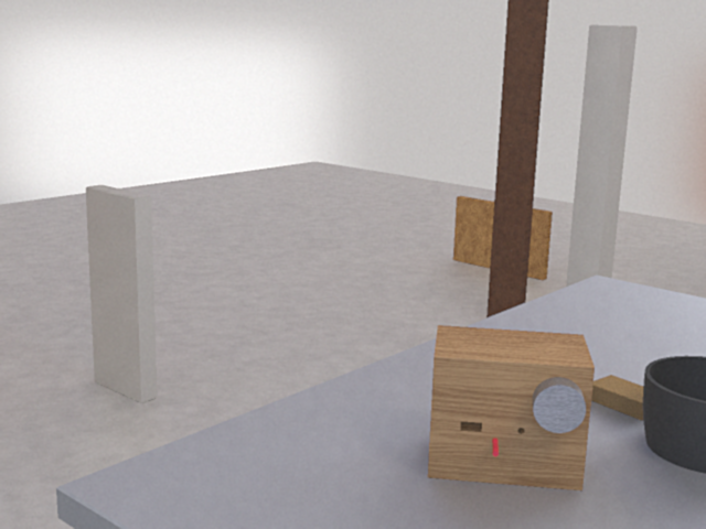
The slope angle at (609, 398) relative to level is 89°.
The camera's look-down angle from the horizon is 15°.
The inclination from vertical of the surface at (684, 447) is 10°.
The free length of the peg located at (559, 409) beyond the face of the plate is 17 millimeters.
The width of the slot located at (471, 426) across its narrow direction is 8 millimeters.
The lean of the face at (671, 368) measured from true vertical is 1°.
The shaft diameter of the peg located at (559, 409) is 40 millimeters.
